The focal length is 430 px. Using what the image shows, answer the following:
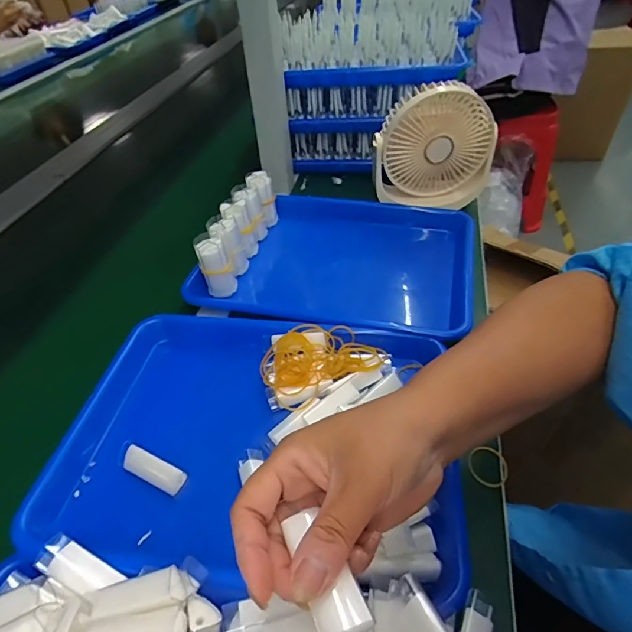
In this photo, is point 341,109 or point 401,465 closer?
point 401,465

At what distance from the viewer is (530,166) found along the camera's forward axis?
5.314ft

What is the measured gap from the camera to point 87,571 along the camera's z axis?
28.4 centimetres

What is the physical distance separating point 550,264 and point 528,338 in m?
0.581

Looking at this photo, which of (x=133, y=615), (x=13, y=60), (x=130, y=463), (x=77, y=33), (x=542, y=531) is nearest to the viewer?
(x=133, y=615)

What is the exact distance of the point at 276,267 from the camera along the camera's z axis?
0.664 m

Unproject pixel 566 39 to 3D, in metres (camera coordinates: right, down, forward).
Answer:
(0.724, -0.801, 1.236)

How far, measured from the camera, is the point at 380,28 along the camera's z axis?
668 millimetres

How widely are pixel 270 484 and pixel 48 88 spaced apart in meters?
1.597

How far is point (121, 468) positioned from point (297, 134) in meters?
0.565

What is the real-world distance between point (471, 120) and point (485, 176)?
0.300 feet

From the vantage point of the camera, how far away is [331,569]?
17.8 centimetres

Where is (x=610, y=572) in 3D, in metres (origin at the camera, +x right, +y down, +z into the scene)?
(0.166, 0.144, 0.240)

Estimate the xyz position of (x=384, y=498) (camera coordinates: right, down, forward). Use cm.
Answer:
(3.1, 8.3, 19.5)

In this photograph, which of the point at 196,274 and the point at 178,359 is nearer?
the point at 178,359

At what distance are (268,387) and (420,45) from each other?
552 mm

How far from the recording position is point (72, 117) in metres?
1.917

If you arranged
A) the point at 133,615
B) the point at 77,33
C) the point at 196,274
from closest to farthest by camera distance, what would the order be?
the point at 133,615, the point at 196,274, the point at 77,33

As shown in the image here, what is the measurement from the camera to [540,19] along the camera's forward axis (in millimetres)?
1186

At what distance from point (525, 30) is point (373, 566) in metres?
1.447

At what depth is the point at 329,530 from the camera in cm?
18.5

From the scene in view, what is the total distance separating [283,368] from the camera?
0.414m
